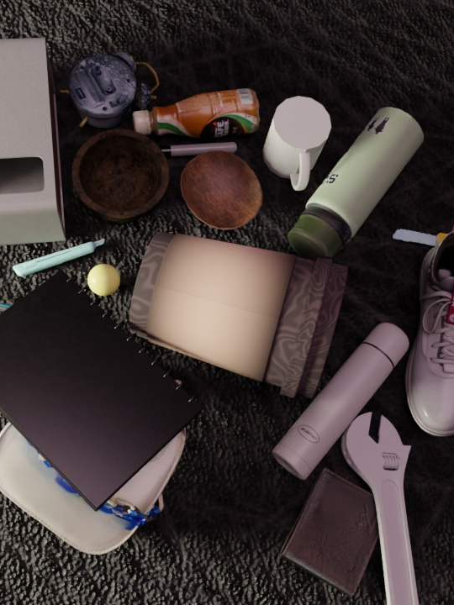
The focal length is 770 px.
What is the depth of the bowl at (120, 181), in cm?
99.3
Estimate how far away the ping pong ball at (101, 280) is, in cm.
96.4
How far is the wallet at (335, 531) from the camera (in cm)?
92.4
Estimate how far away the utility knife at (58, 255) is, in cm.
97.9
